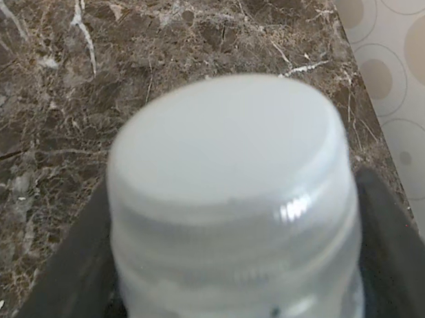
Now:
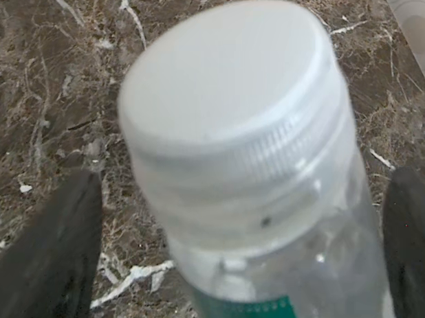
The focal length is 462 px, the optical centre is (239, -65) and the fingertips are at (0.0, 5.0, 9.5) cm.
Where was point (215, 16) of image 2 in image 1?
[226, 82]
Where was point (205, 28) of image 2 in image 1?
[215, 92]
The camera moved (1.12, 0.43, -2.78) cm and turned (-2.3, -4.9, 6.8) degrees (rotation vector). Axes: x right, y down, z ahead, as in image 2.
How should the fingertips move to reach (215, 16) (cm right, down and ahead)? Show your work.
In image 1: (226, 82)
Lens distortion: small
With the camera's turn undone = (226, 82) rotated by (2.3, 4.9, -6.8) degrees = (282, 60)
Shift in x = 282 - 215 = 67 px
Pixels from centre = 282 - 239 = 43 px
Depth = (focal length · move right - pixels from centre · move ahead) / shift = (462 · 1.12 - 43 · (-2.78)) / 67 = (517.44 - (-119.54)) / 67 = 636.98 / 67 = 9.5 cm
Right of the camera = (x - centre x) · depth / focal length = (215 - 239) · 9.5 / 462 = -0.5 cm
Down from the camera = (y - centre y) · depth / focal length = (16 - (-65)) · 9.5 / 462 = 1.7 cm
From the fingertips = (right, down, depth) - fingertips = (-0.5, 1.7, 9.5) - (0.0, 5.0, 9.5) = (-0.5, -3.3, 0.0) cm
Would the fingertips close on that exact spot? no
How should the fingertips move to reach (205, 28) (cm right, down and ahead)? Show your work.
In image 1: (215, 92)
Lens distortion: small
With the camera's turn undone = (215, 92) rotated by (2.3, 4.9, -6.8) degrees = (272, 71)
Shift in x = 272 - 205 = 67 px
Pixels from centre = 272 - 239 = 33 px
Depth = (focal length · move right - pixels from centre · move ahead) / shift = (462 · 1.12 - 33 · (-2.78)) / 67 = (517.44 - (-91.74)) / 67 = 609.18 / 67 = 9.1 cm
Right of the camera = (x - centre x) · depth / focal length = (205 - 239) · 9.1 / 462 = -0.7 cm
Down from the camera = (y - centre y) · depth / focal length = (28 - (-65)) · 9.1 / 462 = 1.8 cm
From the fingertips = (right, down, depth) - fingertips = (-0.7, 1.8, 9.1) - (0.0, 5.0, 9.5) = (-0.7, -3.2, -0.4) cm
Would the fingertips close on that exact spot? no
